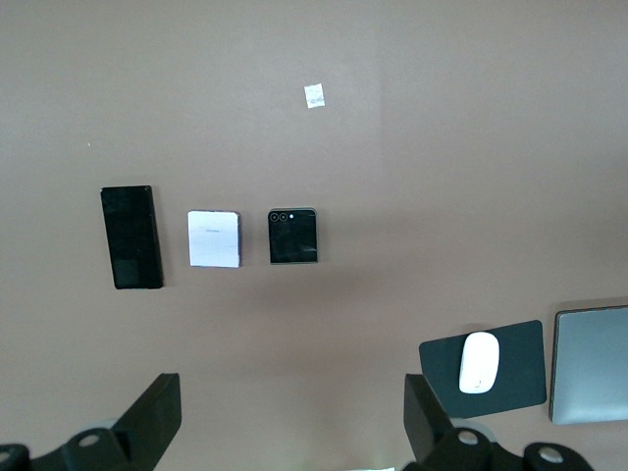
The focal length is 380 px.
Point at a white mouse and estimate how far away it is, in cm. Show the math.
Pixel: (481, 353)
Opposite edges: (461, 360), (498, 365)
Span in the image = √((498 - 461)² + (365 - 360)²) = 37 px
True span ≈ 6.1 cm
Depth = focal length · true span / span in the image = 380 · 6.1 / 37 = 62.6 cm
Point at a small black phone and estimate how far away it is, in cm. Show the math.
Pixel: (128, 205)
Opposite edges: (125, 187), (138, 288)
Span in the image = √((138 - 125)² + (288 - 187)²) = 102 px
True span ≈ 15.6 cm
Depth = focal length · true span / span in the image = 380 · 15.6 / 102 = 58.1 cm
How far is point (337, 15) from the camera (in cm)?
50.6
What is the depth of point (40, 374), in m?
0.626
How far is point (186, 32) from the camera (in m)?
0.508
